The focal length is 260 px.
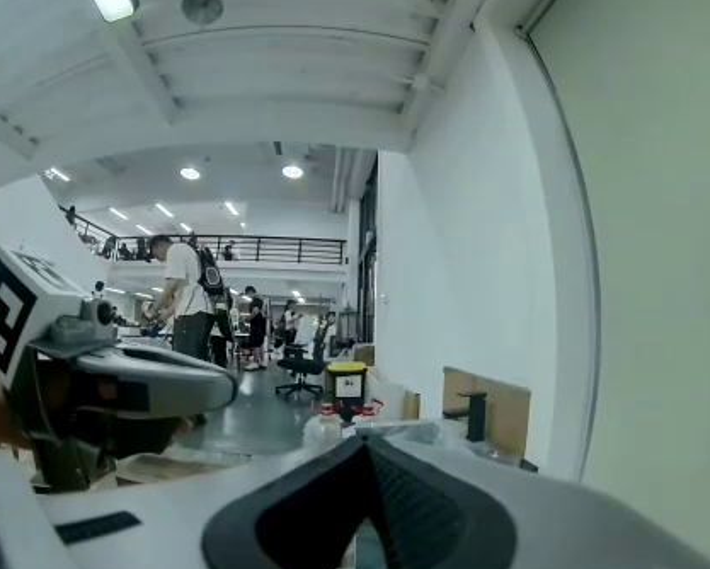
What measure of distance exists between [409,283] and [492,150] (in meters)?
1.175

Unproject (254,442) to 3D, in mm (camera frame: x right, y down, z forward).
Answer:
(-812, 1236, 1750)

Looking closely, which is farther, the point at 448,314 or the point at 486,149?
the point at 448,314

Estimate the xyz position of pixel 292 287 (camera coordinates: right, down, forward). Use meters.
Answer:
(-1.101, 0.036, 4.427)

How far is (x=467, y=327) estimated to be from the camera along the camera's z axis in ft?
3.561

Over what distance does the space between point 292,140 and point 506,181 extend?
1754mm

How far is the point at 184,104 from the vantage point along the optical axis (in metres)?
1.737

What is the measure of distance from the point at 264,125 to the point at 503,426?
7.928 ft

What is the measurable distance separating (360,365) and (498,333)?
1837 mm

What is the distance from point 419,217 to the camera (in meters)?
1.802

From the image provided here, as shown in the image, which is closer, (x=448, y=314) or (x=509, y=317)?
(x=509, y=317)

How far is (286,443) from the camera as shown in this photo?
69.46 inches

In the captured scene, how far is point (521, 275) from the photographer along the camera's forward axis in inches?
30.03

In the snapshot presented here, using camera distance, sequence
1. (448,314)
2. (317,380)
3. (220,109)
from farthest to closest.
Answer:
(317,380) → (220,109) → (448,314)

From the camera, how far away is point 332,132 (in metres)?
1.921

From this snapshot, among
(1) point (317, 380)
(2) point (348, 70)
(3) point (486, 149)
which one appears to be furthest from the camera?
(1) point (317, 380)

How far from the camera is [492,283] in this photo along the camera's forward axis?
92.6cm

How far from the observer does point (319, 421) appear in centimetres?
138.1

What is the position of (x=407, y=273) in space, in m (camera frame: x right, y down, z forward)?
(0.423, -0.092, 2.035)

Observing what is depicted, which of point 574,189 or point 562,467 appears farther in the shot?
point 574,189

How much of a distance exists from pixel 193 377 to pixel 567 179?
104.9cm

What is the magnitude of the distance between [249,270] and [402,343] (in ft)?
10.699

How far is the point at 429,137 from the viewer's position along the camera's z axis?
166.0cm
